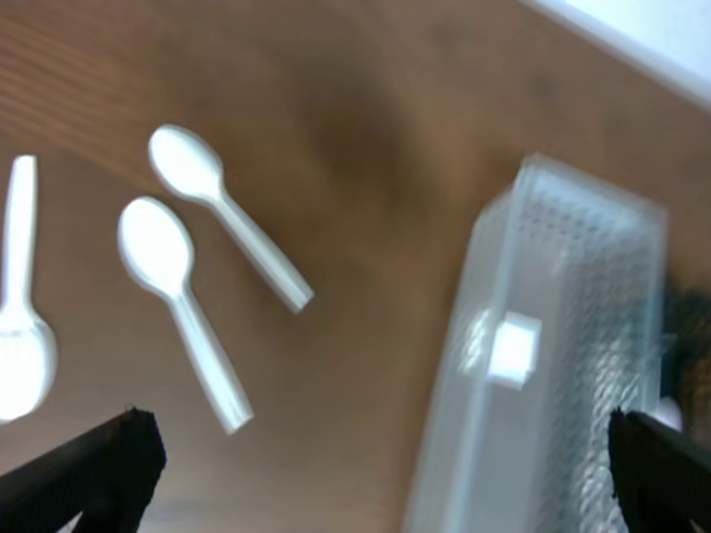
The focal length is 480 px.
Can you tell how far the spot at <77, 22> is from the camera (centimeters)? -> 36.2 cm
I'm trying to tell which is farther from the camera, the spot at <279, 409> or the spot at <578, 316>. -> the spot at <578, 316>
How far away from the viewer does the spot at <215, 372> sit (centimeters)? -> 33.5 cm
What's the distance between the spot at <578, 316> and the spot at <61, 302> (centimeters)? -> 39.1 cm
Report the depth value at the spot at <205, 382>. (in centimeters) -> 33.2 cm
From this vantage point, how far off is the spot at <45, 37> (centimeters)? -> 35.4 cm
I want to know how far the spot at <77, 22> is from the spot at <215, 372>. (in centimeters) -> 27.6 cm
Is the spot at <61, 302> in excess of 73 cm from the lens? Answer yes or no. -> no
